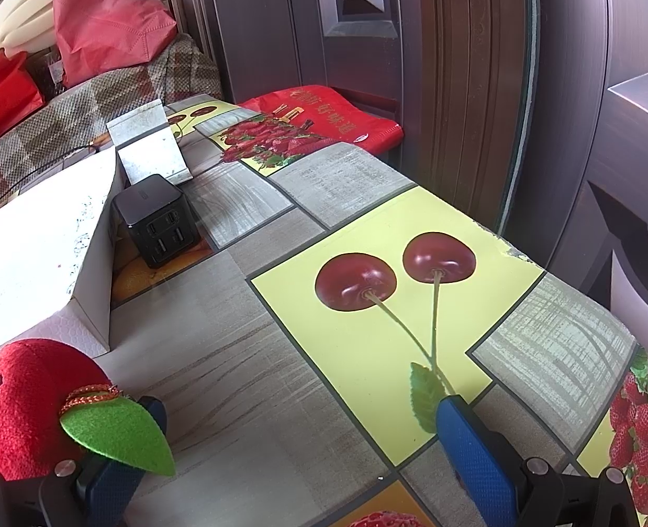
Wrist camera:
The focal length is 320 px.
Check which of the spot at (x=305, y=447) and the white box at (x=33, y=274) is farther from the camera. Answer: That would be the white box at (x=33, y=274).
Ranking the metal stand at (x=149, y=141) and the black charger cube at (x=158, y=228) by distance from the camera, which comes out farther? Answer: The metal stand is deeper.
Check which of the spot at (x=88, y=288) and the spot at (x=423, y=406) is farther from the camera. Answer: Probably the spot at (x=88, y=288).
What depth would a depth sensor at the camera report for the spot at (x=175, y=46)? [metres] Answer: About 0.50 m from the camera.
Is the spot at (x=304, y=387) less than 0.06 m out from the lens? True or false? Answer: False
